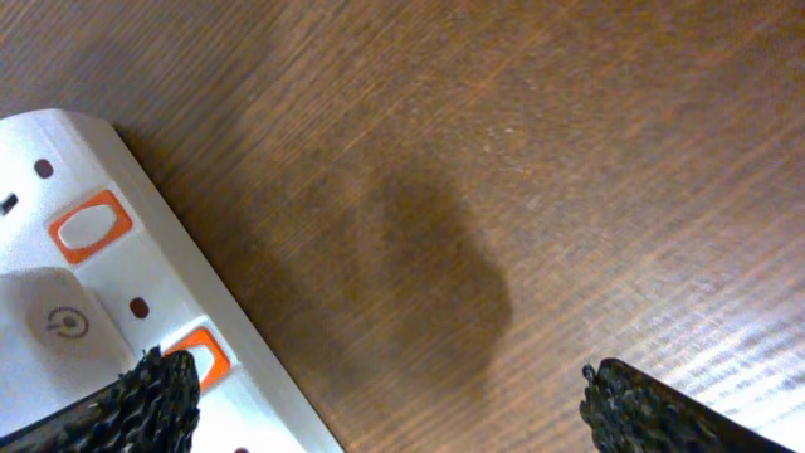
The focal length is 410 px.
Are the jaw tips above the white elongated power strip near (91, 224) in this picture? no
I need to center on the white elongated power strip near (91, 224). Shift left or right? left
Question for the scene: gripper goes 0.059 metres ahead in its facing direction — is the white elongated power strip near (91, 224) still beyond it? no
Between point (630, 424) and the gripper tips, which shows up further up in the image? the gripper tips
